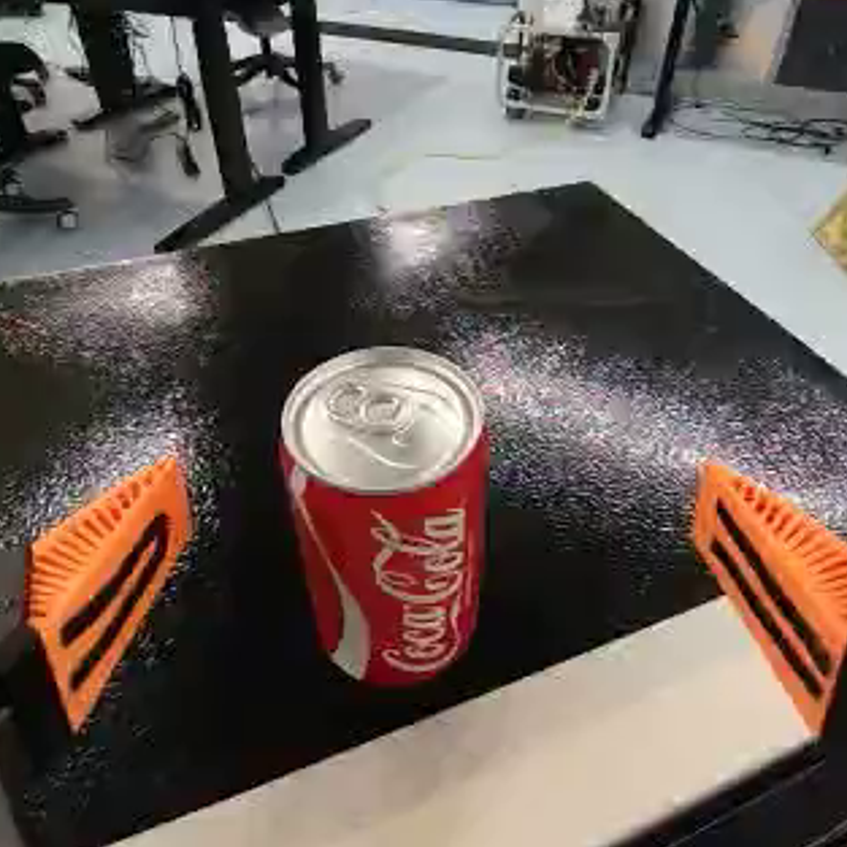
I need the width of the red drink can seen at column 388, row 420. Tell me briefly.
Best guess: 2.0 inches.
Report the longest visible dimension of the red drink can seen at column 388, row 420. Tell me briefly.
Approximately 4.4 inches.
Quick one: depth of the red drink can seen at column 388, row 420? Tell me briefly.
Depth: 6.9 inches.
